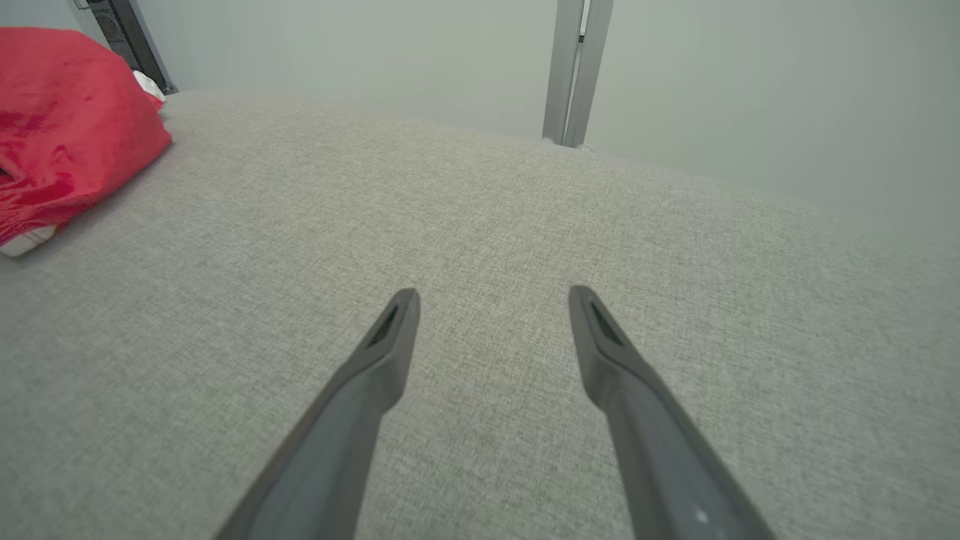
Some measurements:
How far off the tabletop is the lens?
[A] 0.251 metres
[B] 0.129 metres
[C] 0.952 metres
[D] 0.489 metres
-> B
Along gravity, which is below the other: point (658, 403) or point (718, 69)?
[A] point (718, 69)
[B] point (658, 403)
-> A
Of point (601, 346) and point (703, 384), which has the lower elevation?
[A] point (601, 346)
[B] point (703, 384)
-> B
